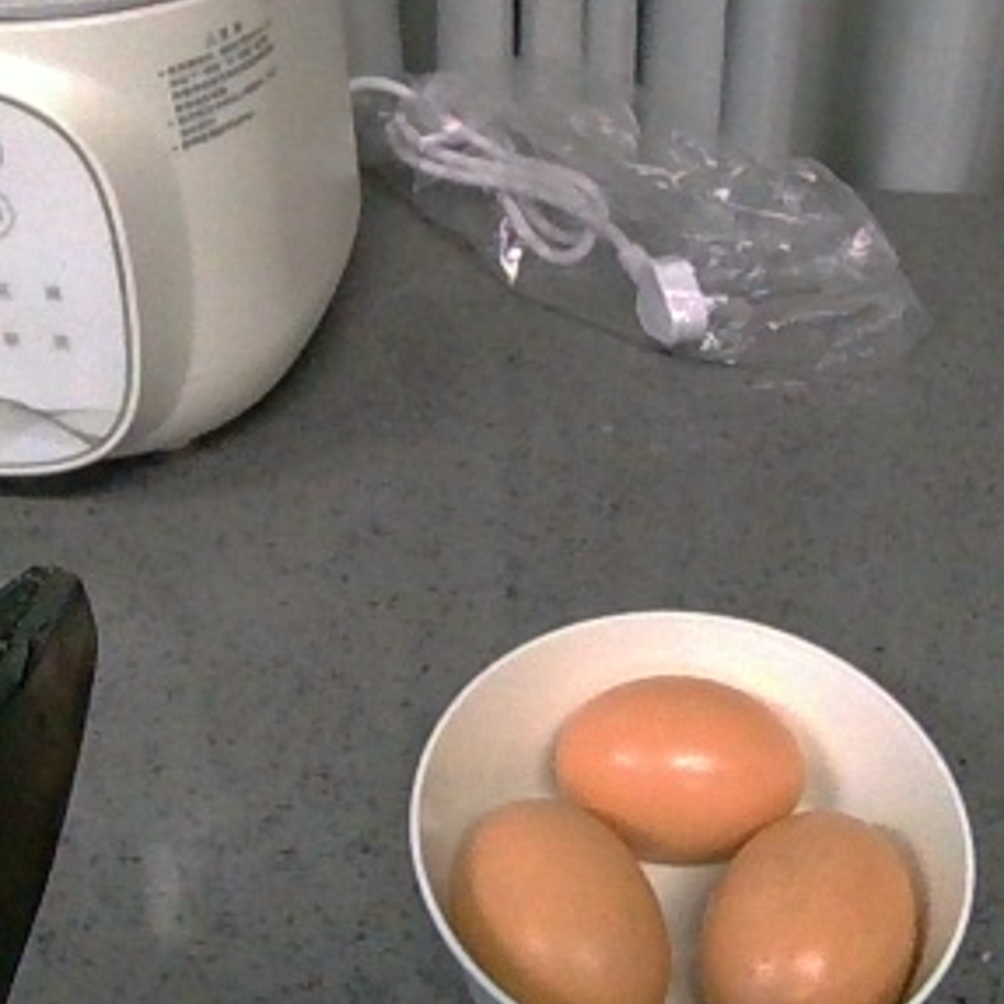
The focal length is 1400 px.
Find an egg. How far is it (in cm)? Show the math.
Pixel: (809, 939)
Edge pixels: (701, 939), (918, 939)
Apparent size = 918 - 701 = 217 px
Physical size ≈ 4.4 cm
Depth = focal length × physical size / apparent size = 1400 × 4.4 / 217 = 28.4 cm
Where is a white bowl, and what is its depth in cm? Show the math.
Pixel: (879, 771)
Edge pixels: (414, 867), (974, 867)
Apparent size = 974 - 414 = 560 px
Physical size ≈ 11.8 cm
Depth = focal length × physical size / apparent size = 1400 × 11.8 / 560 = 29.5 cm
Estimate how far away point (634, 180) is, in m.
0.577
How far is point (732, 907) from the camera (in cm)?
28.8
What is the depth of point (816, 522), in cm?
45.1
